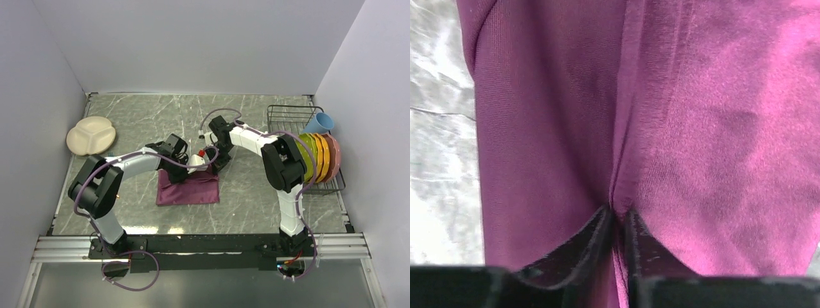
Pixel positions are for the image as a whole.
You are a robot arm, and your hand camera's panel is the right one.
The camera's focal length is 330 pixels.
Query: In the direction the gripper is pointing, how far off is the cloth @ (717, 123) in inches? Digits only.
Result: 0.9
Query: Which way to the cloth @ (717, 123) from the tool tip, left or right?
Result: right
